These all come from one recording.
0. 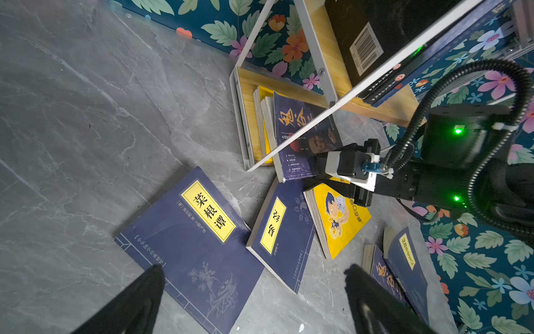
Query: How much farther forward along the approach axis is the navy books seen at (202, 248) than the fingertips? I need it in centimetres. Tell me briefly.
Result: Around 12.6cm to go.
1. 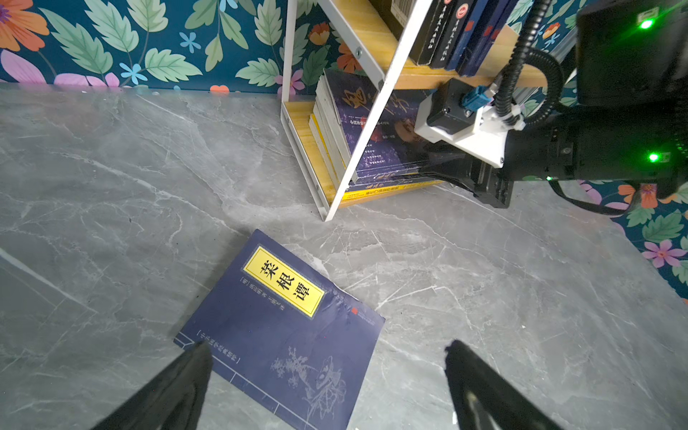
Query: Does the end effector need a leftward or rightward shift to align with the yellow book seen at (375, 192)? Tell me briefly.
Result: Right.
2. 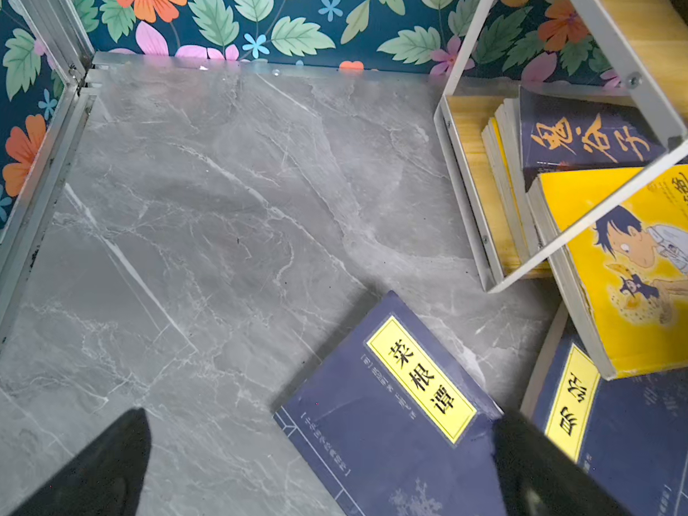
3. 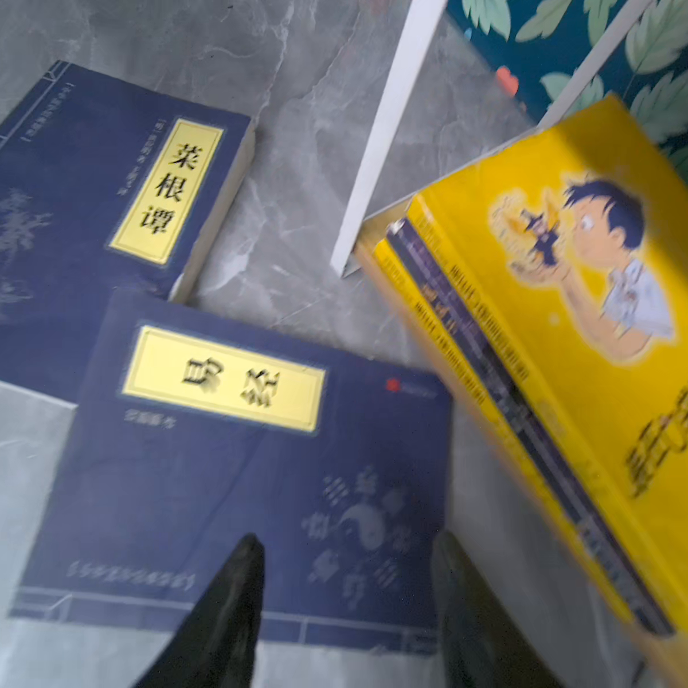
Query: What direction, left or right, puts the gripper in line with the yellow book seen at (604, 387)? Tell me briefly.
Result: Right for the yellow book seen at (604, 387).
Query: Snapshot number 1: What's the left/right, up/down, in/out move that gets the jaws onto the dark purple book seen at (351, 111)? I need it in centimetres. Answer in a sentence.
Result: It's 3.2cm right, 6.3cm up and 27.9cm forward.
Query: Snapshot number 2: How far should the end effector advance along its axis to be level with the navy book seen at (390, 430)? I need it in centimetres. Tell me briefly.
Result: 11.8cm.
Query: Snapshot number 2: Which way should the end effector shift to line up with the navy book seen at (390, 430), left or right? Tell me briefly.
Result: Right, as far as I can tell.
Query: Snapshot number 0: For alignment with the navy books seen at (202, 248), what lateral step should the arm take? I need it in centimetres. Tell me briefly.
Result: 7.2cm left or so.
